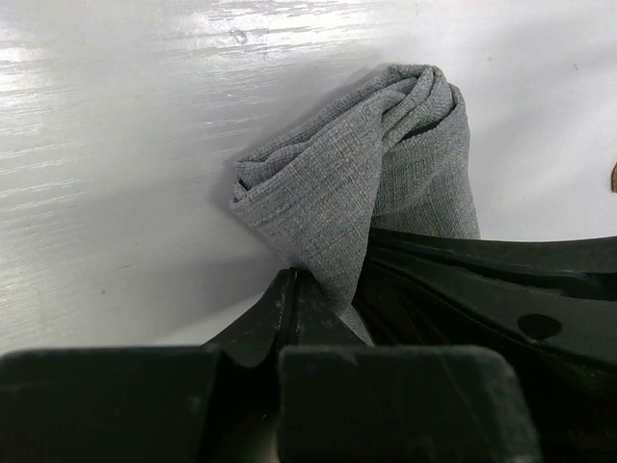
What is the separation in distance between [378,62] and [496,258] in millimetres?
80

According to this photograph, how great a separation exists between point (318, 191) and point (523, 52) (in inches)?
4.87

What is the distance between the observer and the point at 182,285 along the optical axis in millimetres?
135

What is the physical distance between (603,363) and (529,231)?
0.170 m

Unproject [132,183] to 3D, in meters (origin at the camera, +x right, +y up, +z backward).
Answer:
(-0.054, 0.016, -0.114)

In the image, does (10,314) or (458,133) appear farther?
(458,133)

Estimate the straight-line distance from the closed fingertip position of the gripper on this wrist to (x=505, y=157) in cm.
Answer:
12.4

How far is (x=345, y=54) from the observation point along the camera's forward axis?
0.129 meters

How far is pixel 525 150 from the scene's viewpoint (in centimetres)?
19.3

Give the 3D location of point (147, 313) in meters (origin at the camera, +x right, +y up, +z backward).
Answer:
(-0.058, -0.027, -0.133)

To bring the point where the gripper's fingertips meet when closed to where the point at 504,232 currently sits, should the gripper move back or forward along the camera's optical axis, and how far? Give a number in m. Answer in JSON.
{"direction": "forward", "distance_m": 0.063}

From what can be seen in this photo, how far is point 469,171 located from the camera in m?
0.180

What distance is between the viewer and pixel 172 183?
120 mm

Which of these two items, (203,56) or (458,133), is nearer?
(203,56)

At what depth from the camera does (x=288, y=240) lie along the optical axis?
12.7 centimetres

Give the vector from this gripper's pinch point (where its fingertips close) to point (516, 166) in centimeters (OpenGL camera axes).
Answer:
(11.2, 5.3, -4.5)

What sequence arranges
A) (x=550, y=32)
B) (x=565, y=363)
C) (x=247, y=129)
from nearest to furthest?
(x=565, y=363), (x=247, y=129), (x=550, y=32)

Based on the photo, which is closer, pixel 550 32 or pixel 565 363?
pixel 565 363

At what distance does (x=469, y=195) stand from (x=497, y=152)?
47 millimetres

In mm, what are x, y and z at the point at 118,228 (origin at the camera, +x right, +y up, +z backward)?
(-61, 3, -118)

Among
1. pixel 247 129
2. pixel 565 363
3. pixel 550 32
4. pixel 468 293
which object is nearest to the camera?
pixel 565 363

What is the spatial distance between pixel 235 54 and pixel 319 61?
29mm

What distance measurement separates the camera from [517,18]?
6.18 inches

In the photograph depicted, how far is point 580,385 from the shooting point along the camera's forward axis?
0.077 m

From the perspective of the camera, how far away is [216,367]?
38 mm

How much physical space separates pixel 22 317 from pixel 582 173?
283 mm

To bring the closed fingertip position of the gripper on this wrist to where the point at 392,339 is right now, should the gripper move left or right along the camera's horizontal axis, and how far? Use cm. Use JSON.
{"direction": "right", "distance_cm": 3.4}
